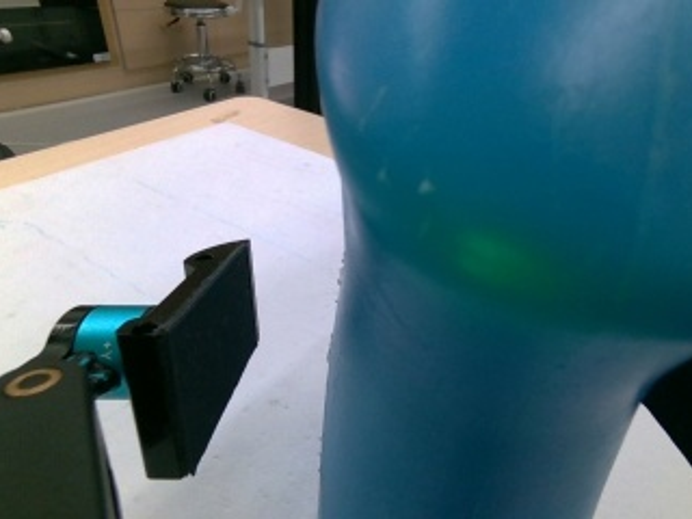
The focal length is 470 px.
The surface at (50, 388) is at a depth of 6.4 centimeters.
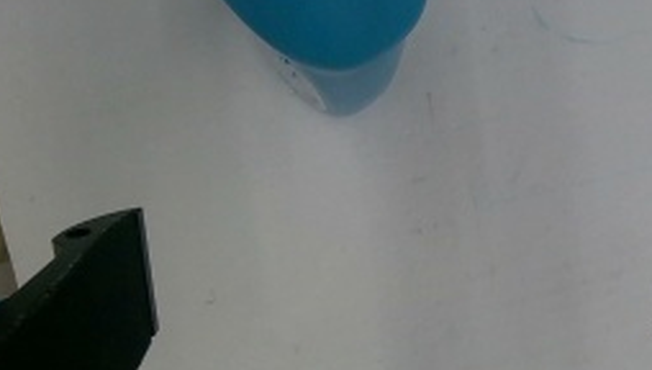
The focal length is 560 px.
The surface at (55, 55) is at a depth of 29.7 centimeters.
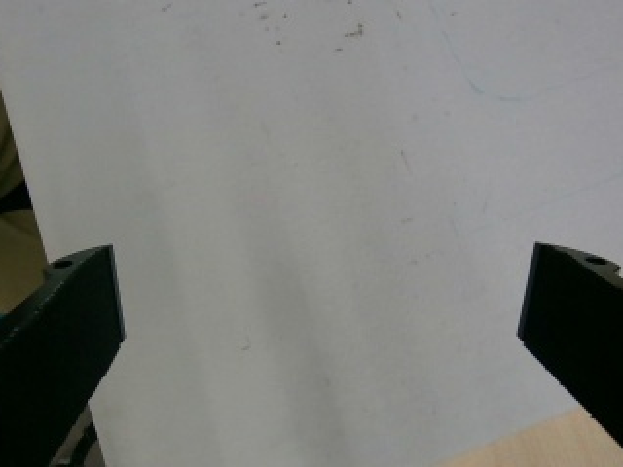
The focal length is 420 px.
The surface at (563, 427) is at a depth of 27.6 centimeters.
